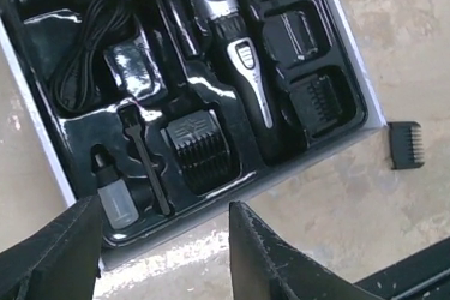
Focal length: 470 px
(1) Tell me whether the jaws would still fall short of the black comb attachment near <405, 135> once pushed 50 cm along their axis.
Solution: No
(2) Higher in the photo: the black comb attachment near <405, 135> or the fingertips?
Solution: The black comb attachment near <405, 135>
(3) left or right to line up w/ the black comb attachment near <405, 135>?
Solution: right
